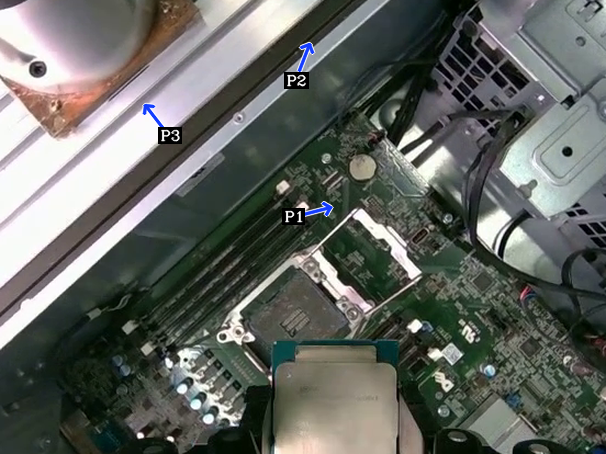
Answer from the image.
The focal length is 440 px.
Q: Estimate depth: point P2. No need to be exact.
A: Around 181 millimeters
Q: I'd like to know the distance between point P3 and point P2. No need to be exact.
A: Around 224 millimeters
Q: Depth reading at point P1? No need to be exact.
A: Around 326 millimeters
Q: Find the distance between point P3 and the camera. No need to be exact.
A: Around 360 millimeters
